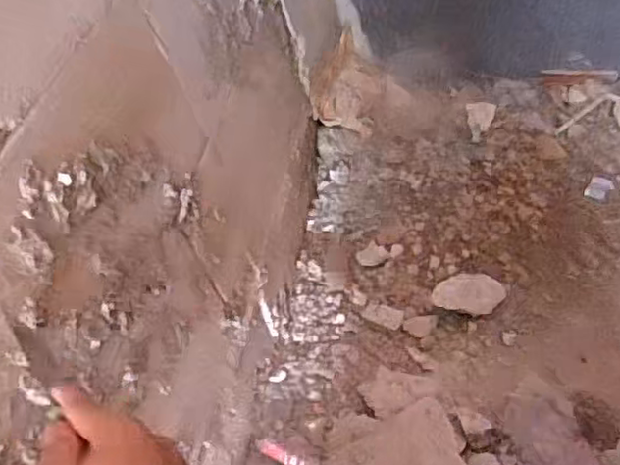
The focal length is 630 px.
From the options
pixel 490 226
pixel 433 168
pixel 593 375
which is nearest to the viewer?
pixel 593 375

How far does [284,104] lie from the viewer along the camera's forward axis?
100.9 cm

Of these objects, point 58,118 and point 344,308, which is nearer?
point 58,118

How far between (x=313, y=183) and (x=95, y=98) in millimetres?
640

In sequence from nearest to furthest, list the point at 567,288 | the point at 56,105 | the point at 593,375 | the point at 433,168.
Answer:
the point at 56,105 → the point at 593,375 → the point at 567,288 → the point at 433,168

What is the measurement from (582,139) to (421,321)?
1.647ft

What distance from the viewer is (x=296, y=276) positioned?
1.077 m

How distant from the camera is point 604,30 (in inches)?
46.28

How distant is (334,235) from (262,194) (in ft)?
0.756

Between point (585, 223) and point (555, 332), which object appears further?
point (585, 223)

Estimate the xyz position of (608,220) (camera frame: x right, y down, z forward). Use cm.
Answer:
(52.5, -2.3, 104.0)

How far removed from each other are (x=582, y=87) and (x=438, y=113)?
0.296 metres

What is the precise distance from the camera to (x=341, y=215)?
3.828ft

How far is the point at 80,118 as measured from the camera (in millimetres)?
569

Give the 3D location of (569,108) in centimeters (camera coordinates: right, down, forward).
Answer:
(51.4, -24.9, 119.3)

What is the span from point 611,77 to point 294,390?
0.865m

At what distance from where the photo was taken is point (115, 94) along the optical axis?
0.616 metres

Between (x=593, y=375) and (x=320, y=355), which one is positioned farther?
(x=320, y=355)

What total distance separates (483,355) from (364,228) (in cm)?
33.4

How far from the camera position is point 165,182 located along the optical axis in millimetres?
686

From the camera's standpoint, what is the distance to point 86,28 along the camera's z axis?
580 mm

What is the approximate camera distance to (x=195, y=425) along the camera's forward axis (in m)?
0.733

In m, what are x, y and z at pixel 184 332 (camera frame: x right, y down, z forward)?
(-0.129, 0.107, 0.713)
